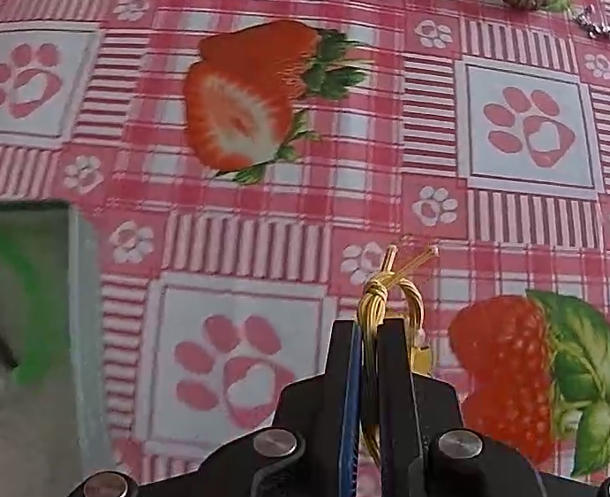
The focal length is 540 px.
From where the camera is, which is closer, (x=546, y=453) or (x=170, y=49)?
(x=546, y=453)

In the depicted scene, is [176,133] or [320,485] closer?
[320,485]

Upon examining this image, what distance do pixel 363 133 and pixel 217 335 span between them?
108 millimetres

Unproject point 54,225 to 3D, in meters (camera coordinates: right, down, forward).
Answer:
(-0.099, -0.007, 0.198)

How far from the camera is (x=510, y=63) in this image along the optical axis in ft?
0.835

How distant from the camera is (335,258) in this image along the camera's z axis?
0.730 feet

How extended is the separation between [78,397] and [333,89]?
0.171 m

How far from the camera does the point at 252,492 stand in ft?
0.240

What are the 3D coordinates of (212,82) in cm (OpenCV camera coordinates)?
(-4.5, -7.6, 24.4)

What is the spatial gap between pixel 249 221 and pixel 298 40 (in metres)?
0.095

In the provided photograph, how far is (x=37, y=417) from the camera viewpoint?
0.193m

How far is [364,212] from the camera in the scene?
0.229m

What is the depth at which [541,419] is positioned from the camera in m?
0.206

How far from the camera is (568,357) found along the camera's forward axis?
0.213 meters

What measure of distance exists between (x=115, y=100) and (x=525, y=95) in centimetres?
20.1

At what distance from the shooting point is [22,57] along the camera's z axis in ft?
0.806

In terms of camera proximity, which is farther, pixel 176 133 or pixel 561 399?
pixel 176 133

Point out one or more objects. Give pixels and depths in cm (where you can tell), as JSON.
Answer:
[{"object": "white box", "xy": [83, 299], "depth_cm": 18.9}, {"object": "yellow cord bracelet", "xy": [399, 299]}, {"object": "green bangle", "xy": [39, 313]}]
